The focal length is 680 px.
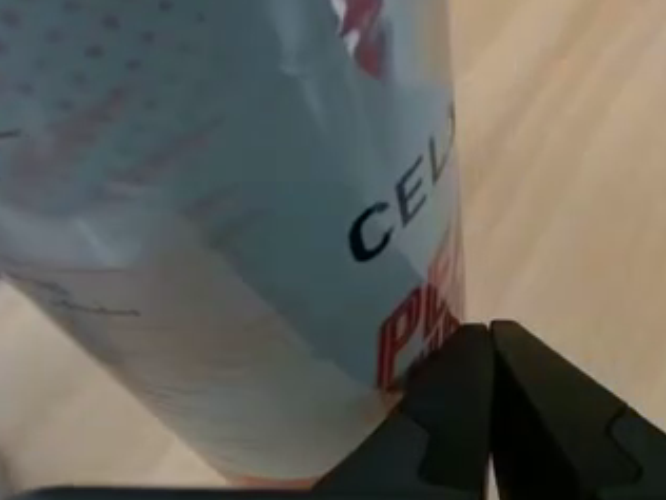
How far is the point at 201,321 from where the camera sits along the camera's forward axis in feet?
0.273

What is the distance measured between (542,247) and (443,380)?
10.3 cm

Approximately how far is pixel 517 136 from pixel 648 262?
0.055 metres

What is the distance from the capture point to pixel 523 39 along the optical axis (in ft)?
0.723

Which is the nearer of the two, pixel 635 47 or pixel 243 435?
pixel 243 435

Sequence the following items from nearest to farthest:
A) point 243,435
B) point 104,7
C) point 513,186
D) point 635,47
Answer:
point 104,7 → point 243,435 → point 513,186 → point 635,47

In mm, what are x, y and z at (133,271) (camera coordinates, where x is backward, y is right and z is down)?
(-76, -21, 2)

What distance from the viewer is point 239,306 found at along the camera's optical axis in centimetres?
8.2

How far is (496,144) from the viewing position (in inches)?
7.73

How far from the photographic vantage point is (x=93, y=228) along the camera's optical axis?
0.071 meters

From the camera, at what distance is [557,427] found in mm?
68

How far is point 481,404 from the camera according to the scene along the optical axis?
0.075m

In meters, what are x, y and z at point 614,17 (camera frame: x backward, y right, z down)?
(-0.218, 0.095, -0.079)

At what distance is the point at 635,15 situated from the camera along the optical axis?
0.713 ft

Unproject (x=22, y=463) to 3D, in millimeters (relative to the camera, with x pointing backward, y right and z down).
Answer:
(-169, -71, 49)

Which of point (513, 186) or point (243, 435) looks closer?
point (243, 435)

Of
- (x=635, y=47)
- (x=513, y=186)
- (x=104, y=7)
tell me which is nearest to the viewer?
(x=104, y=7)

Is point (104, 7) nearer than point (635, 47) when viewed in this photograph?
Yes

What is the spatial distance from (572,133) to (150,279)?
0.152 m

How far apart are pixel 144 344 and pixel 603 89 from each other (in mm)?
167

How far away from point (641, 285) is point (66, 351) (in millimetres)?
147

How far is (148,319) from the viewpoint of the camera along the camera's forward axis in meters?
0.083

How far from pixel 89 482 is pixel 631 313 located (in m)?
0.132
